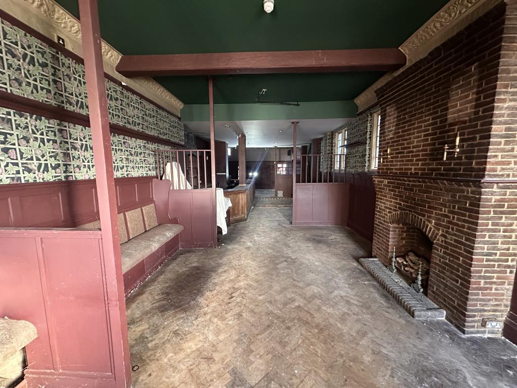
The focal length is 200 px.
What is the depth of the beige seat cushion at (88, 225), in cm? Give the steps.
Edges: (78, 226), (100, 226)
True size ≈ 26.8 cm
Size in pixels = 100 − 78 = 22 px
Distance from the camera = focal length × true size / size in pixels = 200 × 26.8 / 22 = 243.6 cm
